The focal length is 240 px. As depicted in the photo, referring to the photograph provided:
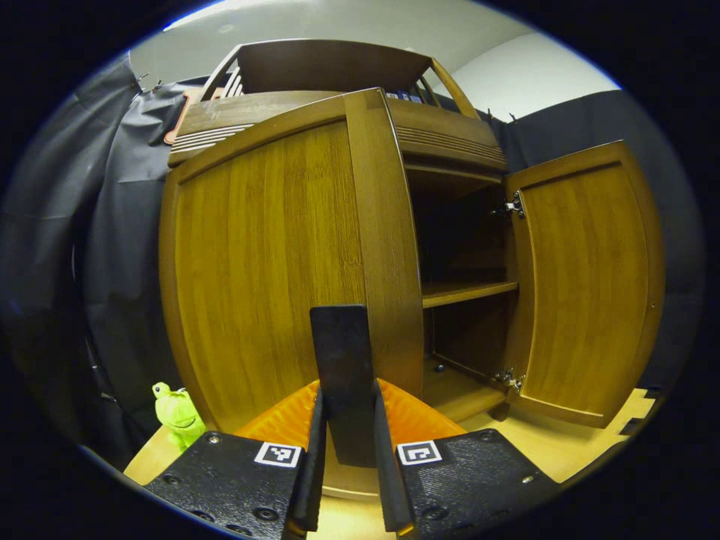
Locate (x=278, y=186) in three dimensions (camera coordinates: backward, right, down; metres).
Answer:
(-0.166, -0.062, -0.073)

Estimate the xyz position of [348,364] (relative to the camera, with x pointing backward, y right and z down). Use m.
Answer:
(-0.106, -0.005, 0.051)

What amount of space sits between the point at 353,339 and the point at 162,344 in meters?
0.605

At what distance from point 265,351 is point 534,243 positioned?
1.328 feet

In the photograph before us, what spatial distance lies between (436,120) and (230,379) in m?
0.462

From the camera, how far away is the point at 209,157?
17.7 cm

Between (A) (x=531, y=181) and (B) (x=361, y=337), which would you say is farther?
(A) (x=531, y=181)

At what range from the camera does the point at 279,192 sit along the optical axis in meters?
0.165

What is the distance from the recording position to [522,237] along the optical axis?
0.335 metres

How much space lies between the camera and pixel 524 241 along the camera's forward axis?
332 millimetres

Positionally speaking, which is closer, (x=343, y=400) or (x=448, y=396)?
(x=343, y=400)

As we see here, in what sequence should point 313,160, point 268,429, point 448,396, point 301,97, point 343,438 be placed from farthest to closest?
point 448,396
point 301,97
point 313,160
point 343,438
point 268,429

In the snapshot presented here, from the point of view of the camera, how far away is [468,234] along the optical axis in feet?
1.576

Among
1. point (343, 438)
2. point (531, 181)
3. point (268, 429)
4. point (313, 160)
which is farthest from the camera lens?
point (531, 181)

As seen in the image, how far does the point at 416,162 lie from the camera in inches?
11.64

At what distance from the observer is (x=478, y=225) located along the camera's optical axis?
44.3cm

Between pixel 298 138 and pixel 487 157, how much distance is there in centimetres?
32.0

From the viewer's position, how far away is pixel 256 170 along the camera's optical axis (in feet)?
0.559

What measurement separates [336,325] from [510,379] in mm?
439

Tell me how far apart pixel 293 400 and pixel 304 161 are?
0.182 metres

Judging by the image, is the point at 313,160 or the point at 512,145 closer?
the point at 313,160

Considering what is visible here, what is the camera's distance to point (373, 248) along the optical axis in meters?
0.149

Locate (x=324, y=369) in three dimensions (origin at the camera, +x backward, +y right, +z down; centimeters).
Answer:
(-10.6, -1.7, 5.5)
